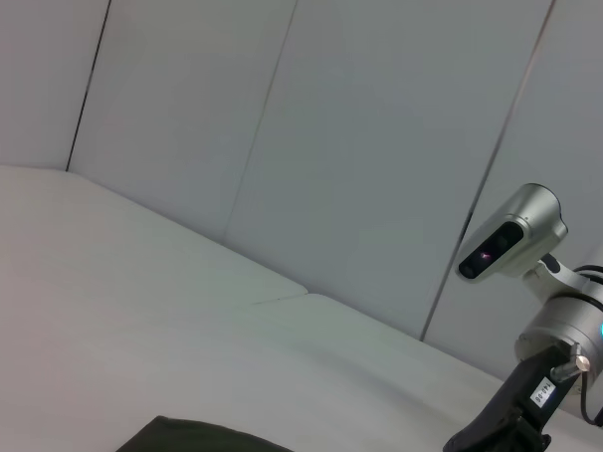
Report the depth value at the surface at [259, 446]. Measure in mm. 466
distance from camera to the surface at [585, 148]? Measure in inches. 31.7
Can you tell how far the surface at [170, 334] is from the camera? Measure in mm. 616
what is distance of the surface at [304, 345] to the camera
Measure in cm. 71.1
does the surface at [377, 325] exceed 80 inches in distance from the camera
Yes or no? No
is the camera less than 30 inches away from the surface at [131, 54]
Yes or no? No
